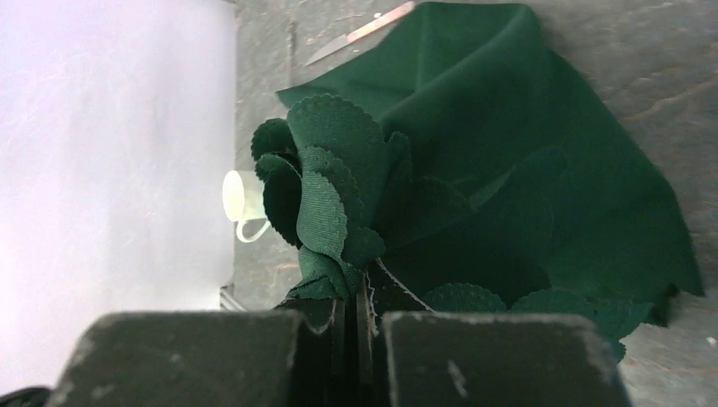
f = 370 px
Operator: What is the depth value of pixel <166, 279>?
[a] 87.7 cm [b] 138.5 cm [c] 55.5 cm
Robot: a
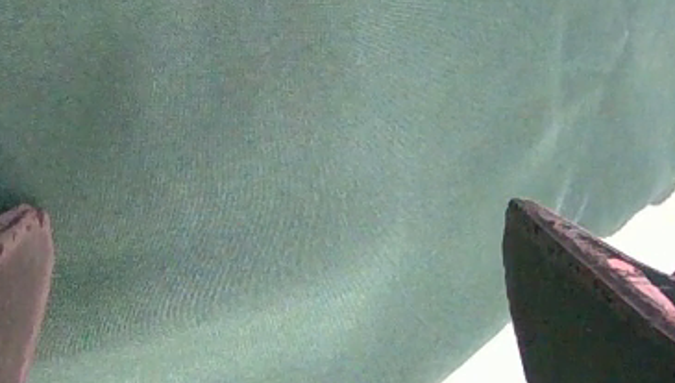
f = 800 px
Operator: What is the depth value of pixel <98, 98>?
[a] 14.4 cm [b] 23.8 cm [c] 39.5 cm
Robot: a
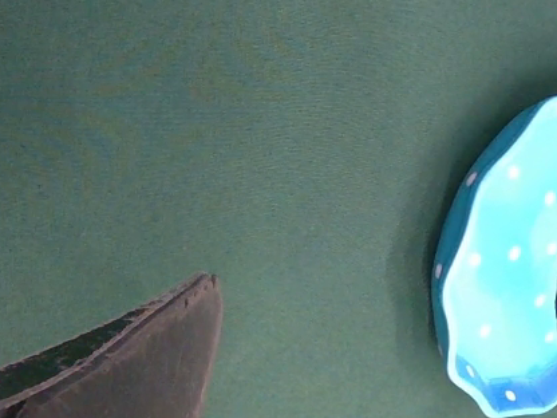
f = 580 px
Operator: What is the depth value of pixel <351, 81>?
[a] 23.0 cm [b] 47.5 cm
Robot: a
